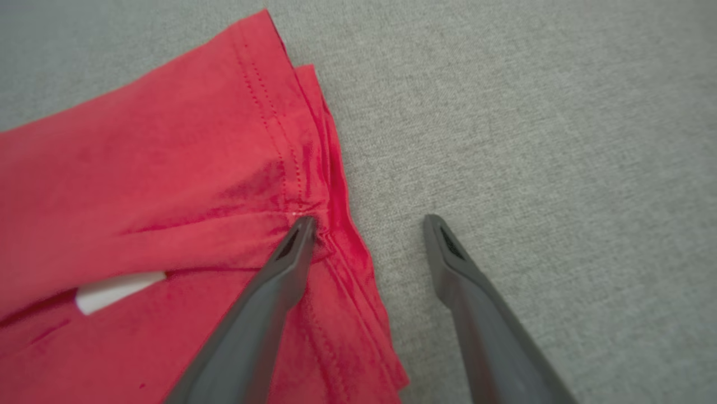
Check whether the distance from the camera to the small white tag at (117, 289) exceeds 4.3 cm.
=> yes
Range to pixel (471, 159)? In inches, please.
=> 4.1 in
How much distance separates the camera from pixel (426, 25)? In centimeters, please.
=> 13.4 cm
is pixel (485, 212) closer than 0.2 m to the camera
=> yes
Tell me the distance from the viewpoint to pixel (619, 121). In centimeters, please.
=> 10.7 cm
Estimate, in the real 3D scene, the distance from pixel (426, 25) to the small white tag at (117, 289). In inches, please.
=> 6.8 in
